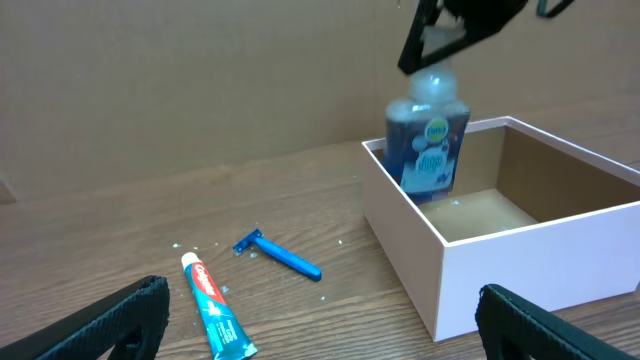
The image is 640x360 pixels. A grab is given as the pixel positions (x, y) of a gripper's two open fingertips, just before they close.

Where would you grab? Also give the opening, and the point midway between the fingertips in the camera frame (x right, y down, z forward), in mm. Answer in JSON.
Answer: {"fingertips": [[269, 276], [302, 248]], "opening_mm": 52, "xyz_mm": [-38, 88, 355]}

